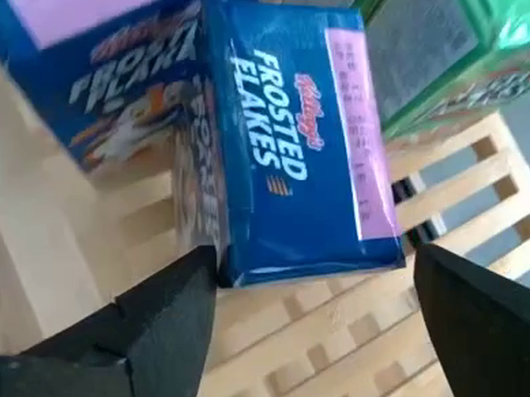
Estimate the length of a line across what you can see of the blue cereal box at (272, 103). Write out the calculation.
Real size ≈ 6.9 cm
Opposite edges: (261, 5), (294, 277)
Size in the image = √((294 - 261)² + (277 - 5)²) = 274 px
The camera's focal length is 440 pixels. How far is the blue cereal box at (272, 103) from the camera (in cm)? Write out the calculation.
Depth = focal length × real size / size in the image = 440 × 6.9 / 274 = 11.1 cm
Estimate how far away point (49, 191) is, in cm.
35.6
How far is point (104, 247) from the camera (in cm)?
35.8
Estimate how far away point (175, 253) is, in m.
0.206
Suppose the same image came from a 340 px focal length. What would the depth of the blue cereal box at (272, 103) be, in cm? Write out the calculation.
Depth = focal length × real size / size in the image = 340 × 6.9 / 274 = 8.6 cm
